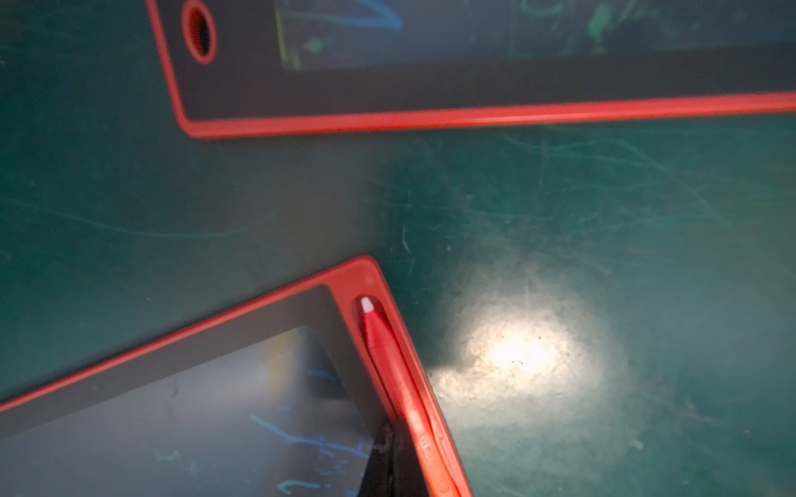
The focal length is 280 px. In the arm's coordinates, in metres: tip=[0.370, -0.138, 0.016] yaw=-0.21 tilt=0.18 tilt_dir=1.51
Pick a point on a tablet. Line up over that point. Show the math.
Tablet: pixel (272, 66)
Spot straight below the gripper: (393, 419)
Error right in the image: about -0.028 m
Error up in the image: about 0.100 m
Image right, in the arm's axes = (cos(yaw), sin(yaw)) = (cos(-0.21), sin(-0.21)) = (0.978, -0.208)
Image up, in the arm's axes = (-sin(yaw), cos(yaw)) = (0.208, 0.978)
Move = error right * image right + error up * image up = -0.028 * (0.978, -0.208) + 0.100 * (0.208, 0.978) = (-0.007, 0.104) m
Target = tip + move = (0.370, -0.138) + (-0.007, 0.104) = (0.363, -0.034) m
Distance to move = sqrt((-0.007)^2 + 0.104^2) = 0.104 m
Already lined up (within 0.02 m)? 0.104 >= 0.02, so no
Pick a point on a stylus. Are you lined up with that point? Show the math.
Stylus: pixel (382, 346)
Spot straight below the gripper: (393, 419)
Error right in the image: about -0.003 m
Error up in the image: about 0.029 m
Image right, in the arm's axes = (cos(yaw), sin(yaw)) = (cos(-0.21), sin(-0.21)) = (0.978, -0.208)
Image up, in the arm's axes = (-sin(yaw), cos(yaw)) = (0.208, 0.978)
Move = error right * image right + error up * image up = -0.003 * (0.978, -0.208) + 0.029 * (0.208, 0.978) = (0.003, 0.029) m
Target = tip + move = (0.370, -0.138) + (0.003, 0.029) = (0.373, -0.109) m
Distance to move = sqrt(0.003^2 + 0.029^2) = 0.029 m
Lined up (within 0.02 m)? 0.029 >= 0.02, so no
